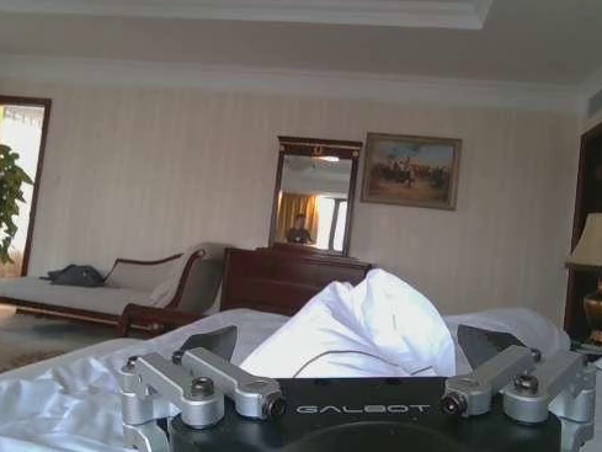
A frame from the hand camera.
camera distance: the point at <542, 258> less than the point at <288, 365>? no
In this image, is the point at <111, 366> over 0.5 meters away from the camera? yes
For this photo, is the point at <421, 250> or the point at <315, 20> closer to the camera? the point at <315, 20>
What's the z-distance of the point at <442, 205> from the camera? 3.89 meters
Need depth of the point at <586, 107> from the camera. 3.65 meters
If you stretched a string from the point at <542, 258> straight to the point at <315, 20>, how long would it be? 2.46 meters
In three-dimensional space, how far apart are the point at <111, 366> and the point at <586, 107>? 3.85 meters
